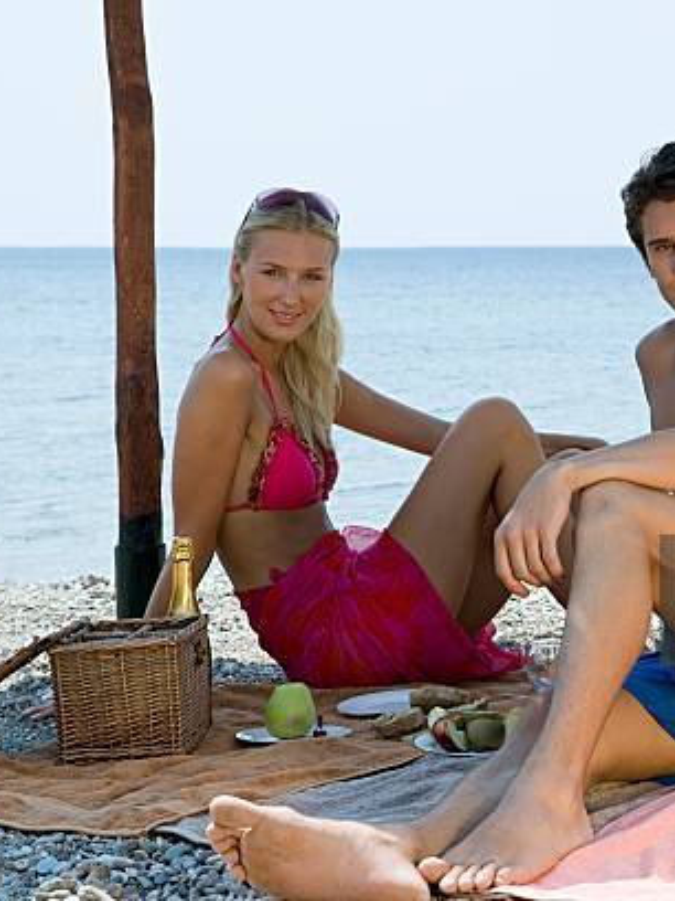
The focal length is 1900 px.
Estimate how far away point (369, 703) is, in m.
4.547
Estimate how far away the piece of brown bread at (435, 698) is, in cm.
438.3
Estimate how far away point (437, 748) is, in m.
4.129
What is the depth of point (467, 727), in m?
4.078
